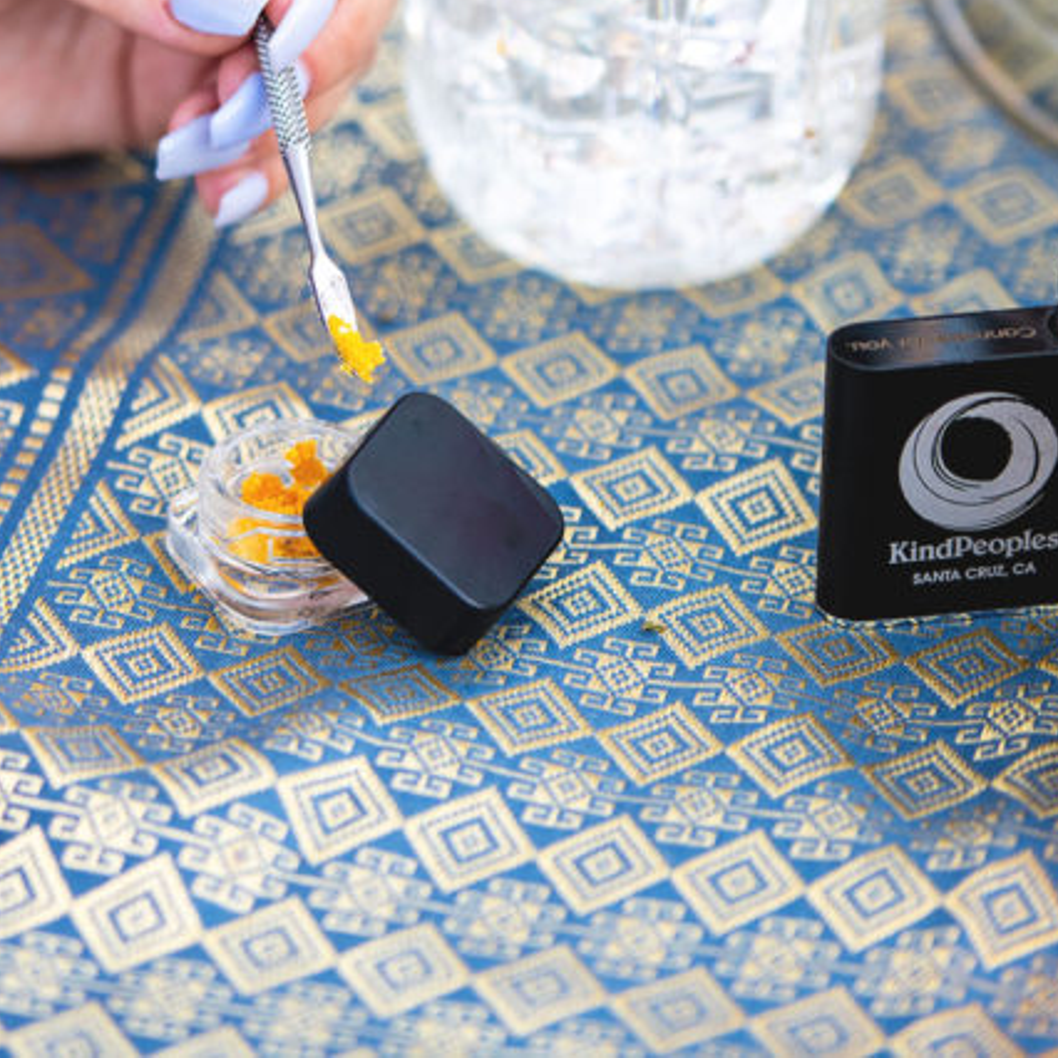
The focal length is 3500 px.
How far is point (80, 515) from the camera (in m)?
0.546
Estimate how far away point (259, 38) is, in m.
0.569
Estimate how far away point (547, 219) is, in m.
0.598
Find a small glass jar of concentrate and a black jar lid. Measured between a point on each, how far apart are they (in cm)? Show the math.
Small glass jar of concentrate: at (262, 527), depth: about 52.2 cm
Black jar lid: at (433, 522), depth: about 51.0 cm
Offset across the image: about 2.5 cm
Depth offset = 52.2 - 51.0 = 1.2 cm
Distance = sqrt(offset across the image^2 + depth offset^2) = sqrt(2.5^2 + 1.2^2) = 2.8 cm
